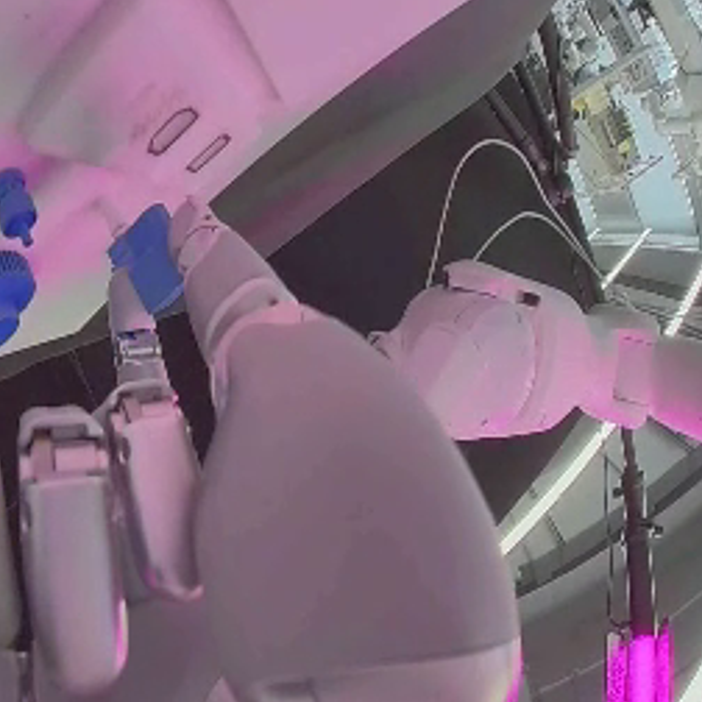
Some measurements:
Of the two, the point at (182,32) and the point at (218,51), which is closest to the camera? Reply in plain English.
Looks like the point at (182,32).
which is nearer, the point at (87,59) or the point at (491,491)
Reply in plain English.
The point at (87,59), I think.
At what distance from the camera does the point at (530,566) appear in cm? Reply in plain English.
Its depth is about 313.1 cm.
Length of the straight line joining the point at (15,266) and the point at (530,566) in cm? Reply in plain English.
roughly 386.1 cm
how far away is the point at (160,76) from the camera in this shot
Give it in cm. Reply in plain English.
9.8 cm or so.
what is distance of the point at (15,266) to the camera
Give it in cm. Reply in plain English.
Looks like 11.1 cm.
